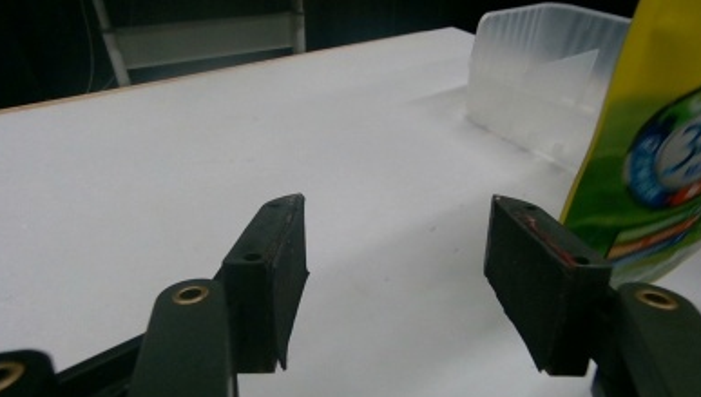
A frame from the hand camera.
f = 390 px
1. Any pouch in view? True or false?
True.
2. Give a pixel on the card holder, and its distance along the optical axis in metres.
This photo doesn't show any card holder.
